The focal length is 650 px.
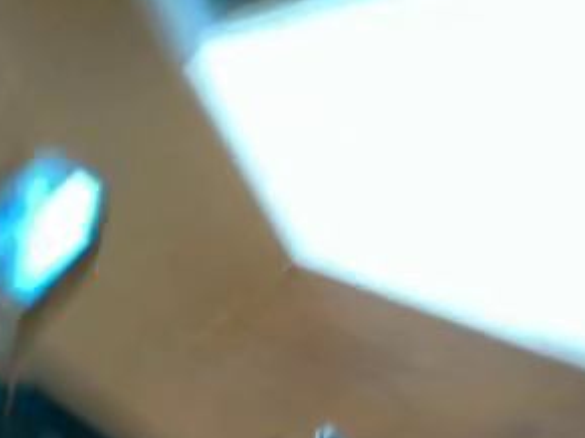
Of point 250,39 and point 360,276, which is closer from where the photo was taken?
point 250,39

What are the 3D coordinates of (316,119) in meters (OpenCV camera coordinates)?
(0.027, -0.109, 0.731)

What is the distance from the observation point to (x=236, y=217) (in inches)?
38.76

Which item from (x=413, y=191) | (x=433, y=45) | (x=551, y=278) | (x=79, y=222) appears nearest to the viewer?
(x=79, y=222)

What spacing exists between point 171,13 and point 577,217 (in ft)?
2.053

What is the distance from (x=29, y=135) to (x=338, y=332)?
468 millimetres

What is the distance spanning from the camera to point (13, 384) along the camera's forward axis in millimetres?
164

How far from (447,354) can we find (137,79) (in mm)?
539

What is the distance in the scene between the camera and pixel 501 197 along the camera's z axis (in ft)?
1.824

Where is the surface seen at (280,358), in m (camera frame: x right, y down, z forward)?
(-0.016, 0.182, 0.840)

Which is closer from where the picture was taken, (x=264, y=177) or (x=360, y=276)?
(x=360, y=276)

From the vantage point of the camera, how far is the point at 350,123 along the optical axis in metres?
0.677

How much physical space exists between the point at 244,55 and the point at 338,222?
238 mm

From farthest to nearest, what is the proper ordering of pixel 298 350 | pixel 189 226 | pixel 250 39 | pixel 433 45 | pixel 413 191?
pixel 189 226, pixel 298 350, pixel 250 39, pixel 413 191, pixel 433 45

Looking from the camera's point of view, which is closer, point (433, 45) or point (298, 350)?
point (433, 45)

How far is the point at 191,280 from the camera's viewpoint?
0.962 m

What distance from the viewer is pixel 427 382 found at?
2.225 ft

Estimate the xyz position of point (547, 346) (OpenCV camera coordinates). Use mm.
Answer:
(250, 125, 633)

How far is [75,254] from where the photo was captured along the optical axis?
20.3 centimetres

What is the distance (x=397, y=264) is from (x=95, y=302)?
418 millimetres

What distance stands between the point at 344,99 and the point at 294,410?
1.156ft

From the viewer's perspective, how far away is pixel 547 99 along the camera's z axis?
17.85 inches

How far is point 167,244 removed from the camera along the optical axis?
93.6cm
